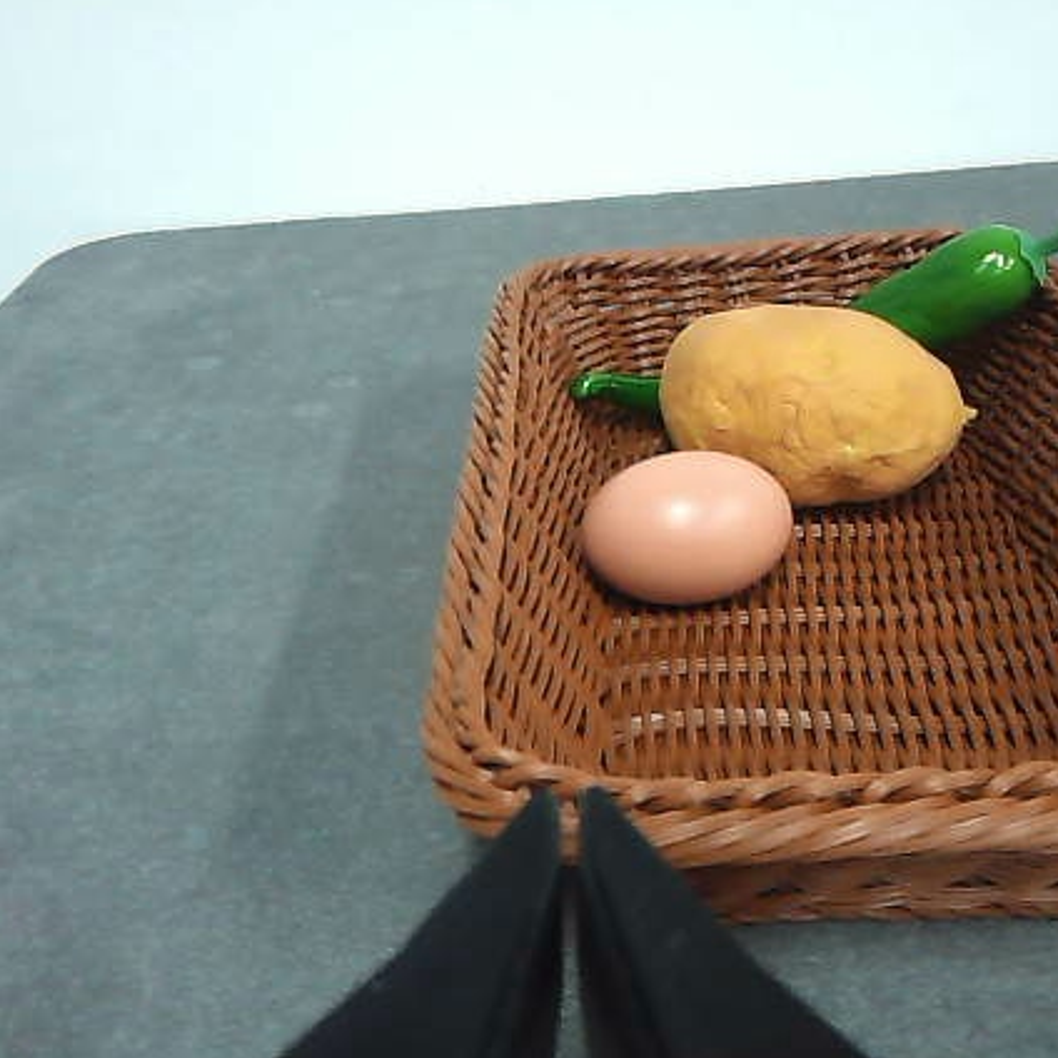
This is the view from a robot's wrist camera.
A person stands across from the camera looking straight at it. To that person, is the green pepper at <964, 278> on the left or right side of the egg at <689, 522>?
left

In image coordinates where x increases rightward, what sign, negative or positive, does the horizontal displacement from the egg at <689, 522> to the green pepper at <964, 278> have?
positive

